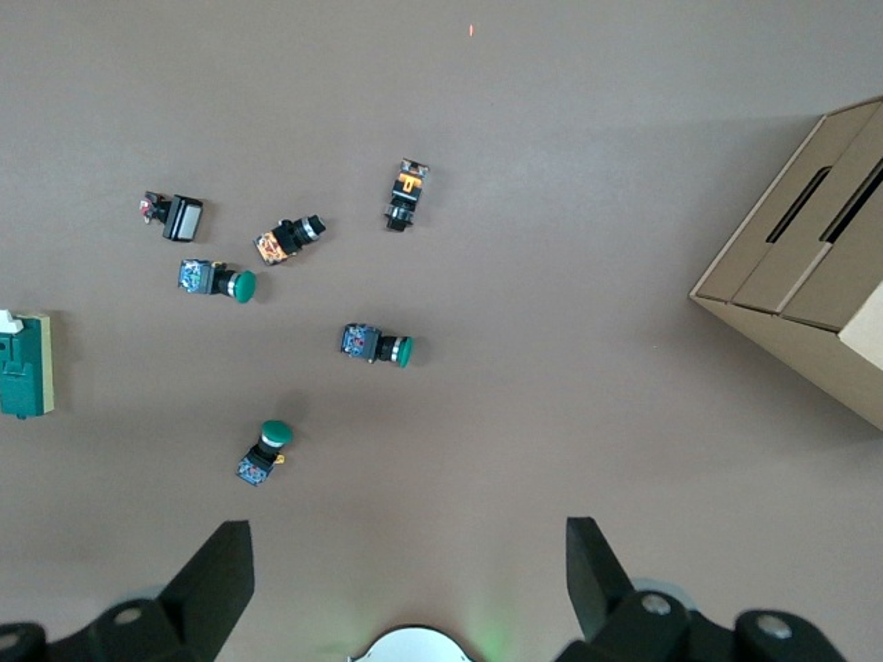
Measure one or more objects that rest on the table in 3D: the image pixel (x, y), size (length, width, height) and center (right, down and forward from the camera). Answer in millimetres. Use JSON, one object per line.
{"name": "small bottle", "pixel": [255, 466], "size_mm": [81, 39, 33], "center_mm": [-213, 147, 653]}

